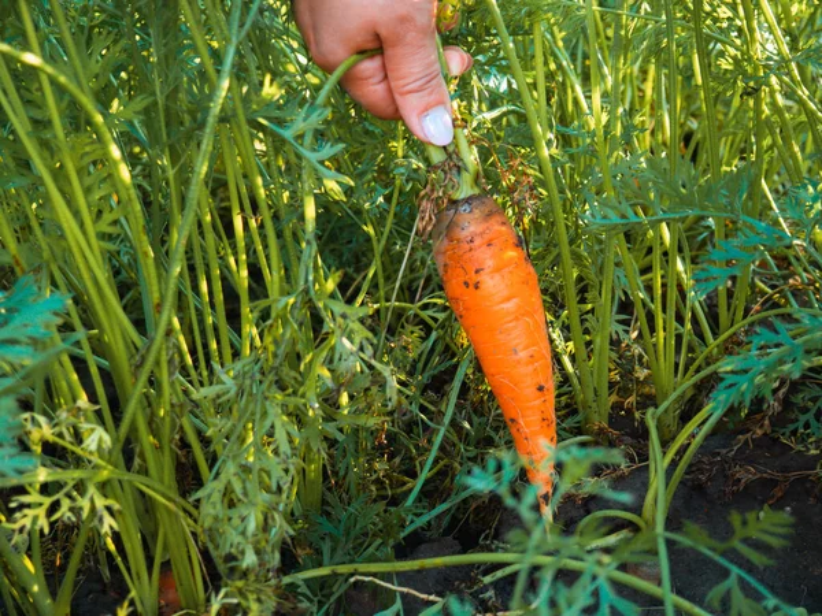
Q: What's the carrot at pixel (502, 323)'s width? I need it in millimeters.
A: Roughly 39 mm.
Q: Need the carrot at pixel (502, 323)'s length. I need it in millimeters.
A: Roughly 155 mm.
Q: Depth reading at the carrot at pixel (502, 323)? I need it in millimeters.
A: Roughly 746 mm.
